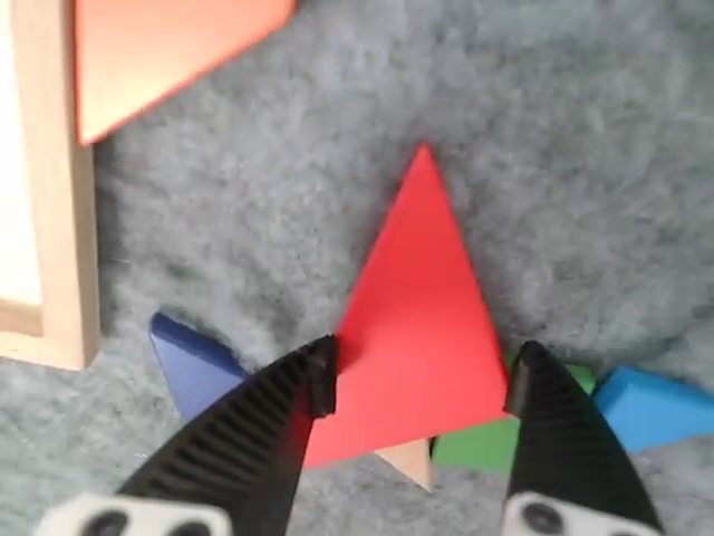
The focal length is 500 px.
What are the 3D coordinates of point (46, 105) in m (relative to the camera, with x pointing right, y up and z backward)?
(-0.061, 0.031, -0.095)

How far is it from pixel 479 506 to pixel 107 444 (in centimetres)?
12.7

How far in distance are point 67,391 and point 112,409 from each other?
0.01 meters

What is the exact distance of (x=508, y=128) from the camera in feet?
0.34

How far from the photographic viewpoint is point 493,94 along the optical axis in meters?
0.10

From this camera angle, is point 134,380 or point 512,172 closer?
point 512,172

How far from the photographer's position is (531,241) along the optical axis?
4.58 inches

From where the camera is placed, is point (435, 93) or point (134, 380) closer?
point (435, 93)

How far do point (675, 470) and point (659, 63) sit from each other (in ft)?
0.43

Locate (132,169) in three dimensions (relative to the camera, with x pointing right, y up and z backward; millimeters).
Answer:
(-52, 22, -112)

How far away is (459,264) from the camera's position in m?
0.11

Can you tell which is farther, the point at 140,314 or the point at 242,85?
the point at 140,314

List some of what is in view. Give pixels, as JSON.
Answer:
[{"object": "red triangle", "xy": [418, 318]}]

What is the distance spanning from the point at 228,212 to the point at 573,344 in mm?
94

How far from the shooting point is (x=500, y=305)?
127 mm

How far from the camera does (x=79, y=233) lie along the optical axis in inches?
4.37

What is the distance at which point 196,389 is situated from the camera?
5.70 inches

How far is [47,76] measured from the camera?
93 millimetres
